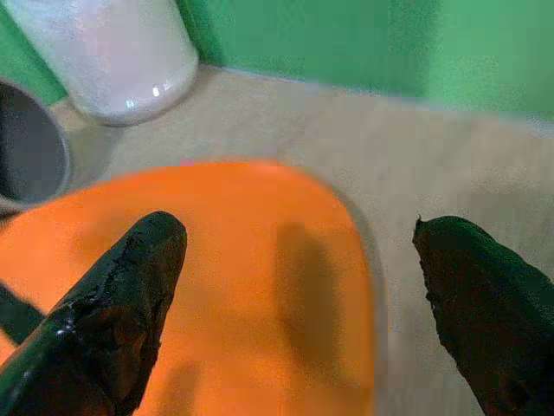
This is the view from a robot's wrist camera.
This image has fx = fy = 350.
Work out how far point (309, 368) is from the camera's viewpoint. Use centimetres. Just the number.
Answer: 13.9
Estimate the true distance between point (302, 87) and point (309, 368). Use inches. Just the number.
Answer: 8.0
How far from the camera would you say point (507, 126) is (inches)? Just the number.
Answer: 7.7
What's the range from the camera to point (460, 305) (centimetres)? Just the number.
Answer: 7.9
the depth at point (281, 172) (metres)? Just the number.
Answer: 0.216
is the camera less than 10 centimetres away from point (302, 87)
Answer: No
